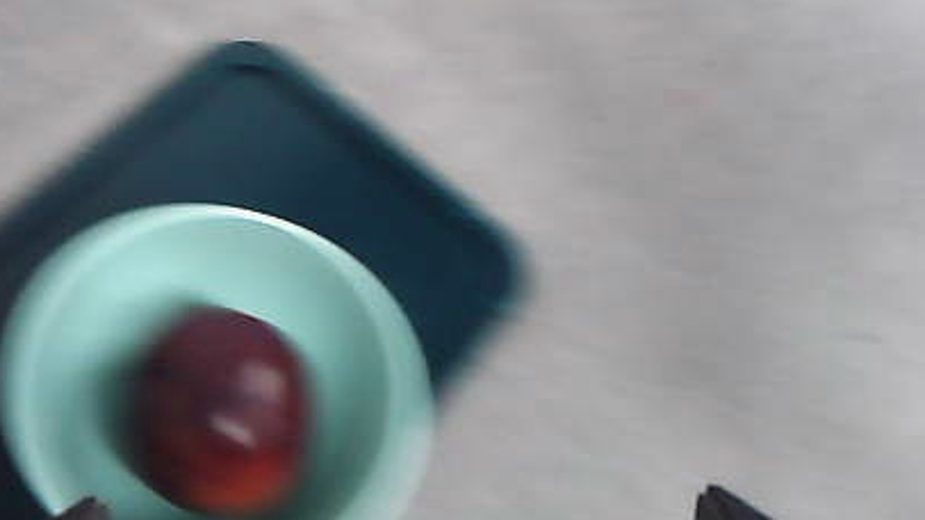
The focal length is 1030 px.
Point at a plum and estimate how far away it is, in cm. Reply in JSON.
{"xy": [219, 391], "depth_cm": 30.8}
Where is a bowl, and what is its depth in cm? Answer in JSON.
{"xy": [108, 293], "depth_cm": 33.8}
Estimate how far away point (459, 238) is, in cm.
42.5
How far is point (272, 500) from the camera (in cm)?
33.5
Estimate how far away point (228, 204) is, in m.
0.406
